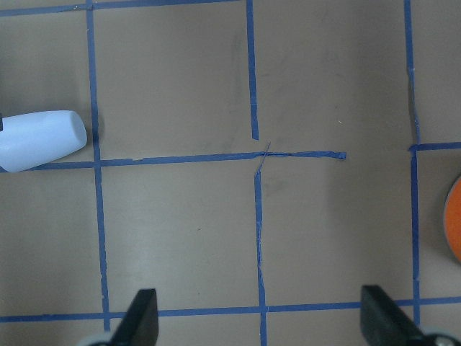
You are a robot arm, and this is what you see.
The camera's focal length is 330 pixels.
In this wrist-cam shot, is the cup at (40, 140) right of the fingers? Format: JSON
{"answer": false}
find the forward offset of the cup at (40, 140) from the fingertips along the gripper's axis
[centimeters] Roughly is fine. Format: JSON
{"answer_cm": 30}
